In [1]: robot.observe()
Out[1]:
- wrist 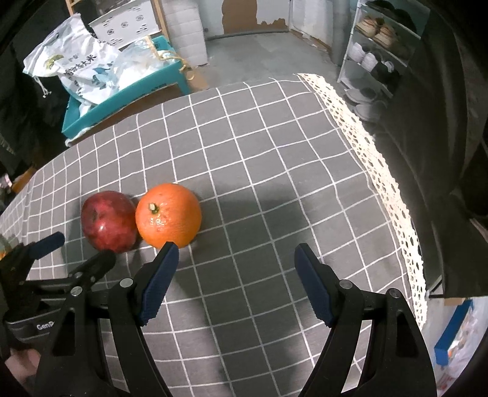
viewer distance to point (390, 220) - 6 in.
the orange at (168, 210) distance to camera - 6 in.
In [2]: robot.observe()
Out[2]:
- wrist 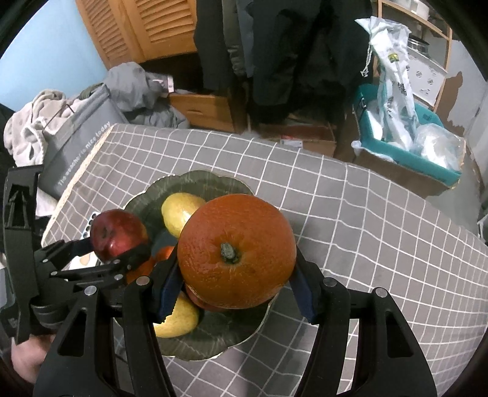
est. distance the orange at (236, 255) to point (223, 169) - 9 in.
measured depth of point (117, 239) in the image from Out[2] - 6 in.
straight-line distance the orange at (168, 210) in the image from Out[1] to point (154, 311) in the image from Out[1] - 4 in.
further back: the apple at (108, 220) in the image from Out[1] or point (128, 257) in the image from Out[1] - Point (128, 257) in the image from Out[1].
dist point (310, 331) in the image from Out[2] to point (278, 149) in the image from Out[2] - 10 in.
